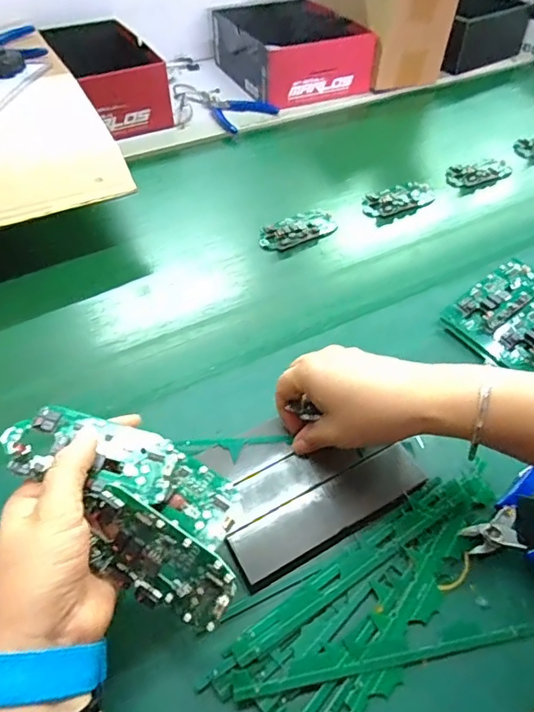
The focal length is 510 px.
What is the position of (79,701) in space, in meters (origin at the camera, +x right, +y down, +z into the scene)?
(-0.086, 0.158, 0.243)

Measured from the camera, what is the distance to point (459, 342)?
473mm

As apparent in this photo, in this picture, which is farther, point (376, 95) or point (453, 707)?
point (376, 95)

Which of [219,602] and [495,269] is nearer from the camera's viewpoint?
[219,602]

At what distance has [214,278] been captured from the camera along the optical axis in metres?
0.54

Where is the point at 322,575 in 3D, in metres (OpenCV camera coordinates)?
(0.036, 0.144, 0.345)

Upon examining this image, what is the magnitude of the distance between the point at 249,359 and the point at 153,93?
0.47 meters

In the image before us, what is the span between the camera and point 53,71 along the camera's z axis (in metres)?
0.65

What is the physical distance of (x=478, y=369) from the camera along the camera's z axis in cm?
31.7

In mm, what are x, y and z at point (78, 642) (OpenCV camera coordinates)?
(-91, 137, 252)

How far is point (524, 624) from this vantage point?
335mm

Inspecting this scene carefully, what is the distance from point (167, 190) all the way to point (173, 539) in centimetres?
60.1

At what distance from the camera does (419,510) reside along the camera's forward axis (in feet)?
1.21

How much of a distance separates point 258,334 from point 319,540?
0.20m

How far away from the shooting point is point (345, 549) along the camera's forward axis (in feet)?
1.16

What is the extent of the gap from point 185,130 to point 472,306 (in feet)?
1.66

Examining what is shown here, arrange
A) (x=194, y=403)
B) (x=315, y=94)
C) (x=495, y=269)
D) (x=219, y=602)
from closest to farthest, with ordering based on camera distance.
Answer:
(x=219, y=602) < (x=194, y=403) < (x=495, y=269) < (x=315, y=94)

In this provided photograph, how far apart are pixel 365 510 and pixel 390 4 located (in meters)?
0.73

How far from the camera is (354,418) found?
1.053 ft

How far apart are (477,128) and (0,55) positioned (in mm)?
750

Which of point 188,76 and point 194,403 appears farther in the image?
point 188,76

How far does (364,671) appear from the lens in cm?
31.2

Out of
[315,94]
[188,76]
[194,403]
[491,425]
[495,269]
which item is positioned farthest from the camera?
[188,76]
